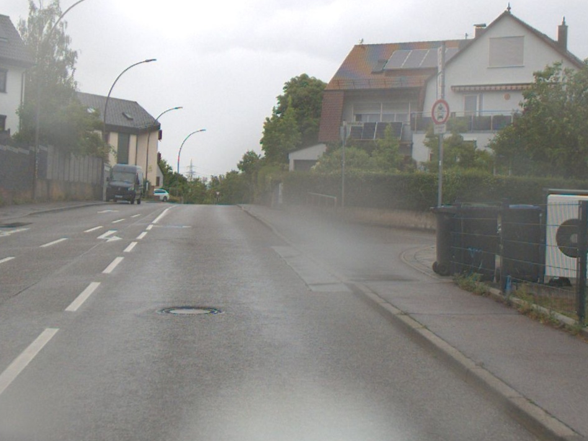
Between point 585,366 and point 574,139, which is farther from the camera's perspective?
point 574,139

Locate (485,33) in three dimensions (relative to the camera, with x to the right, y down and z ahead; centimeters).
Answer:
(1081, -1013, 5715)

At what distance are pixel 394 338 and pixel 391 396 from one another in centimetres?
259

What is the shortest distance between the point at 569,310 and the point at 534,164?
29.4m

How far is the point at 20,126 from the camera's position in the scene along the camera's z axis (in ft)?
199

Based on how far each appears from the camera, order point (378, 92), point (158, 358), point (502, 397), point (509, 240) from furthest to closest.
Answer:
1. point (378, 92)
2. point (509, 240)
3. point (158, 358)
4. point (502, 397)

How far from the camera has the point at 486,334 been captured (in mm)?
9439

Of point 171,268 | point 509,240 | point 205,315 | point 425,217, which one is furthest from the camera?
point 425,217

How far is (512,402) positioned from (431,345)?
2261mm

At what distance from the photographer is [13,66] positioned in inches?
2352

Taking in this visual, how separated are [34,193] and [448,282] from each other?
3651 centimetres

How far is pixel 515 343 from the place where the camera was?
901 centimetres

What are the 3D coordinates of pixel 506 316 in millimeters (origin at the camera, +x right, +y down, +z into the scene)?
(2202, 948, 10664)

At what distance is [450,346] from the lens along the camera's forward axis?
29.0 ft

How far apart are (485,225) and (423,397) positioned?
20.8ft

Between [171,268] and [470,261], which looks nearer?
[470,261]

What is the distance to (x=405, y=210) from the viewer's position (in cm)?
3912

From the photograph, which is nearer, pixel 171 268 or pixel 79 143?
pixel 171 268

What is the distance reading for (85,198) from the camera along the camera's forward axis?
64410 millimetres

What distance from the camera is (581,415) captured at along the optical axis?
644cm

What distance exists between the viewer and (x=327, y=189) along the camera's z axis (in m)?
41.3

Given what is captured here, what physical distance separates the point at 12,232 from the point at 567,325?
1818 centimetres

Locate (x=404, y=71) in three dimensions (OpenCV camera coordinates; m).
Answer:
(6.94, -8.92, 63.09)
